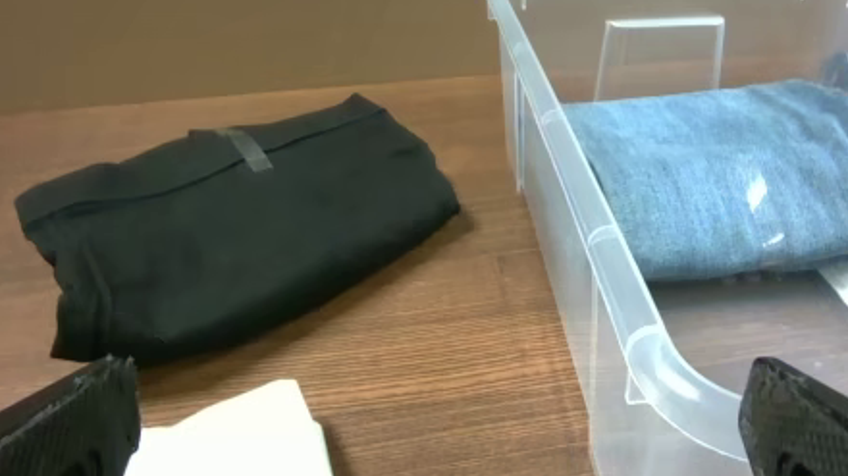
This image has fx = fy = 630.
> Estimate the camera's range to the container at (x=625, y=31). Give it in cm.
47 centimetres
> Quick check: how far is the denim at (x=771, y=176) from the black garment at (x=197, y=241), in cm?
32 centimetres
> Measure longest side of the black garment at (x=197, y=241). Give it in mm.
222 millimetres
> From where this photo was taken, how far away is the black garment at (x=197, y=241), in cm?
34 centimetres
